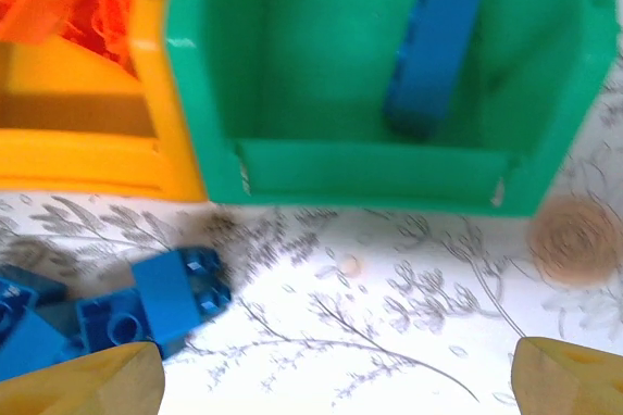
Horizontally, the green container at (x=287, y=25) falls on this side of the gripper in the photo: left
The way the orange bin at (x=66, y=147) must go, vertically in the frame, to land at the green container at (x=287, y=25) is up.
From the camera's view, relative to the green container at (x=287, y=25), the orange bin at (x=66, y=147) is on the left.
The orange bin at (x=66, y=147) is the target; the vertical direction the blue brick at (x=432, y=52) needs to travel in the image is down.
